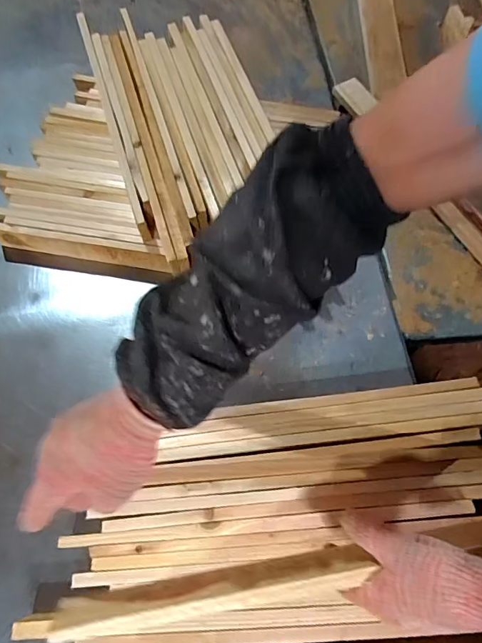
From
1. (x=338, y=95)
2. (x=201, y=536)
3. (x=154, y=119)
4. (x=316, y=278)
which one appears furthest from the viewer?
(x=338, y=95)

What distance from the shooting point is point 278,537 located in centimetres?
49.9

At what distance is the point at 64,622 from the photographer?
0.355m

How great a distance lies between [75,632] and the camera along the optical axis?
34.9cm

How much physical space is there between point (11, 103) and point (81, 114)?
0.191m

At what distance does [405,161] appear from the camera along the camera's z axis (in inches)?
10.45

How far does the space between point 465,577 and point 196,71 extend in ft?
2.611

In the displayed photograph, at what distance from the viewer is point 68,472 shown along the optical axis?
333 mm

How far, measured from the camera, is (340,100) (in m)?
0.856

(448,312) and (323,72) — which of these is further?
(323,72)

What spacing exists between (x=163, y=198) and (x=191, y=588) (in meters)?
0.514

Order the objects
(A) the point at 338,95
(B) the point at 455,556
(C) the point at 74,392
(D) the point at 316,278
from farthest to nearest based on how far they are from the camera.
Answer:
(A) the point at 338,95 → (C) the point at 74,392 → (B) the point at 455,556 → (D) the point at 316,278

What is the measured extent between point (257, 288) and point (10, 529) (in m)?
0.483

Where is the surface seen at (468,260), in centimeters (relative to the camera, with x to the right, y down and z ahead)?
(35.3, -9.2, 70.4)

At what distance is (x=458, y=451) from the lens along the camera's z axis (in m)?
0.539

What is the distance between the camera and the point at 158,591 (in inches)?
15.21

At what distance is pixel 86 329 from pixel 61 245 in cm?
14.6

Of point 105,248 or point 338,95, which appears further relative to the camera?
point 338,95

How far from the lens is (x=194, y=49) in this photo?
808mm

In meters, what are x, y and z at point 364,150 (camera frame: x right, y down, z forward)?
(0.076, -0.104, 0.284)

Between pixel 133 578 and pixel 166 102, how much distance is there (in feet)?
2.289

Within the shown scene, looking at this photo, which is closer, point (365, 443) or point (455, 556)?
point (455, 556)

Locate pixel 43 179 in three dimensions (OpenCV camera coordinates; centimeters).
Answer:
(-33.2, -23.4, 75.4)
